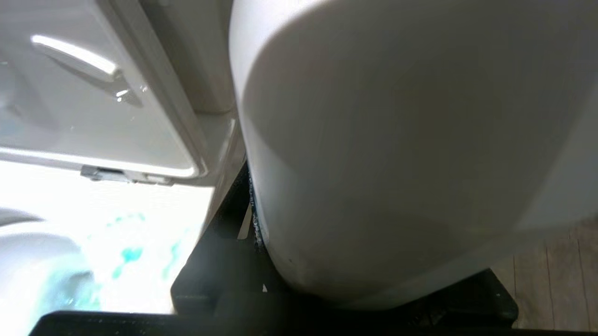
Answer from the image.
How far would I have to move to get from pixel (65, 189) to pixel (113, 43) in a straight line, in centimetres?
25.2

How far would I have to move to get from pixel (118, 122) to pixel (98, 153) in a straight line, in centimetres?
7.7

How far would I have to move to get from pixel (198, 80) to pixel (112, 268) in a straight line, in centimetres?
22.0

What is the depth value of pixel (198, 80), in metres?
0.253

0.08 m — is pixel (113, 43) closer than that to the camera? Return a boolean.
False

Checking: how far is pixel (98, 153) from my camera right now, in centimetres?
28.4

